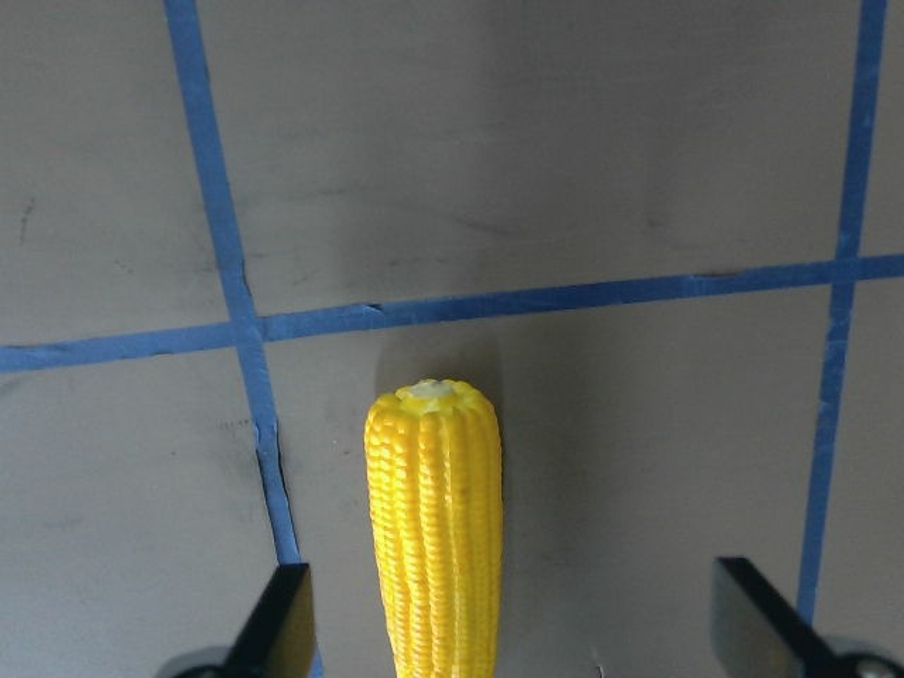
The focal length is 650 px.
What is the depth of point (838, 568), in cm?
30.9
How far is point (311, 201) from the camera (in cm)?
23.7
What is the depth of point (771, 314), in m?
0.26
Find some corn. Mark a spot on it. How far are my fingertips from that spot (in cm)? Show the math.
Where the fingertips would meet: at (506, 575), depth: about 16.0 cm
Corn: at (431, 431), depth: about 22.4 cm
Ahead = object depth - fingertip depth = 22.4 - 16.0 = 6.4 cm
Right of the fingertips: about -2.1 cm
Down from the fingertips: about -2.6 cm
Total distance = sqrt(ahead^2 + right^2 + down^2) = sqrt(6.4^2 + (-2.1)^2 + (-2.6)^2) = 7.2 cm
